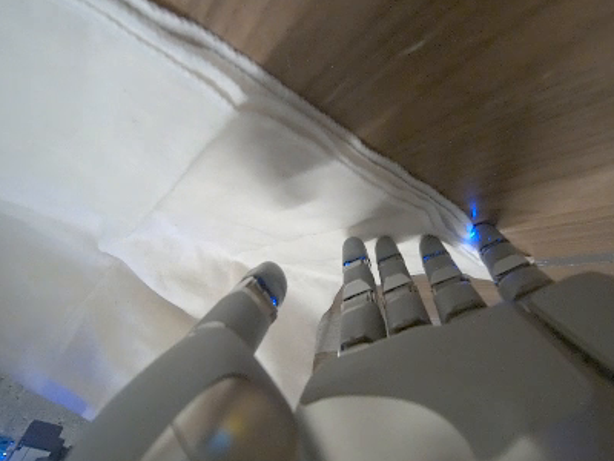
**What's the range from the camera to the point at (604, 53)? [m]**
0.075

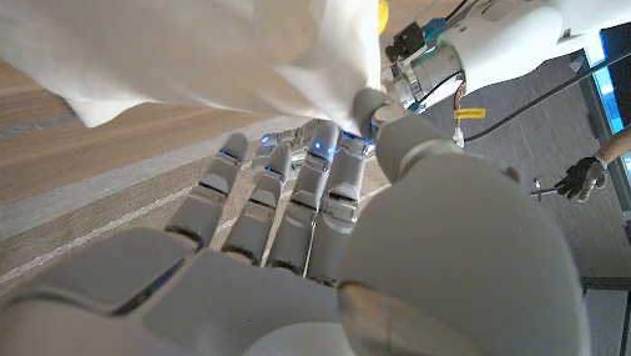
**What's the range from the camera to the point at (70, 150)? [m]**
0.427

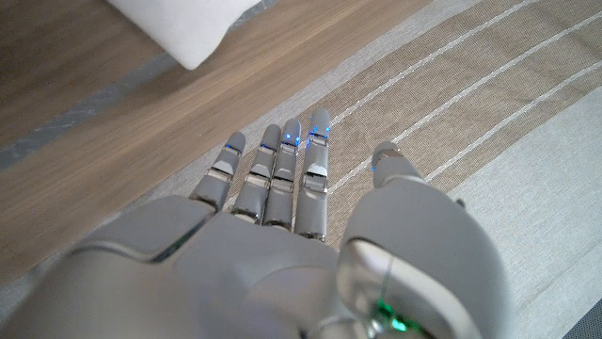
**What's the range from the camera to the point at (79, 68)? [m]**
0.128

